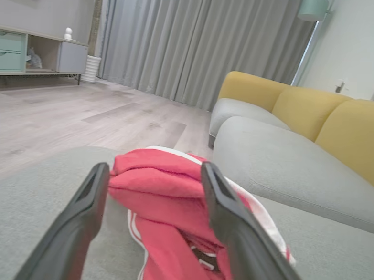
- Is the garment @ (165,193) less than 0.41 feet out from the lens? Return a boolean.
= false
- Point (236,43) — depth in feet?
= 11.5
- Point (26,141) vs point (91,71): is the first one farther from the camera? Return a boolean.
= false
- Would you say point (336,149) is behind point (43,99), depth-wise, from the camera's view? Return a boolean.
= false
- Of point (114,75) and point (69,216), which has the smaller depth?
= point (69,216)
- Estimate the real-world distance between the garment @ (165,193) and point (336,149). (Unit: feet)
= 4.7
